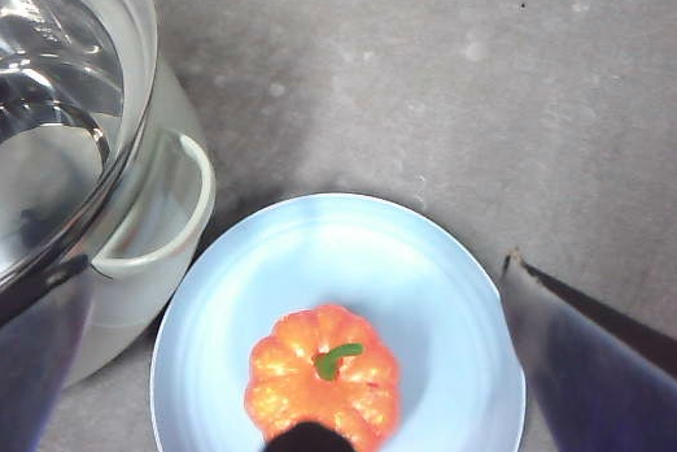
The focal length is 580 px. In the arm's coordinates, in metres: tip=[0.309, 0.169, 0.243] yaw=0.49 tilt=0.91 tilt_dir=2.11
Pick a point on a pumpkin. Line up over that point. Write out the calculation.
Pumpkin: at (322, 383)
Spot straight below the gripper: (318, 393)
Offset right in the picture ~ 0.002 m
Offset up in the picture ~ 0.004 m
Picture right, in the arm's axes = (cos(yaw), sin(yaw)) = (cos(0.49), sin(0.49)) = (0.882, 0.471)
Picture up, in the arm's axes = (-sin(yaw), cos(yaw)) = (-0.471, 0.882)
Move = offset right * picture right + offset up * picture up = 0.002 * (0.882, 0.471) + 0.004 * (-0.471, 0.882) = (0.000, 0.004) m
New position = tip + move = (0.309, 0.169) + (0.000, 0.004) = (0.309, 0.173) m
Distance to move = sqrt(0.000**2 + 0.004**2) = 0.004 m
Lined up before moving (within 0.02 m)? 0.004 < 0.02, so yes
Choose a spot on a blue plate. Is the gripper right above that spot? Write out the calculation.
Blue plate: at (445, 303)
Spot straight below the gripper: (318, 393)
Offset right in the picture ~ 0.074 m
Offset up in the picture ~ 0.056 m
Picture right, in the arm's axes = (cos(yaw), sin(yaw)) = (cos(0.49), sin(0.49)) = (0.882, 0.471)
Picture up, in the arm's axes = (-sin(yaw), cos(yaw)) = (-0.471, 0.882)
Move = offset right * picture right + offset up * picture up = 0.074 * (0.882, 0.471) + 0.056 * (-0.471, 0.882) = (0.039, 0.084) m
New position = tip + move = (0.309, 0.169) + (0.039, 0.084) = (0.348, 0.253) m
Distance to move = sqrt(0.039**2 + 0.084**2) = 0.093 m
Lined up (within 0.02 m)? 0.093 >= 0.02, so no
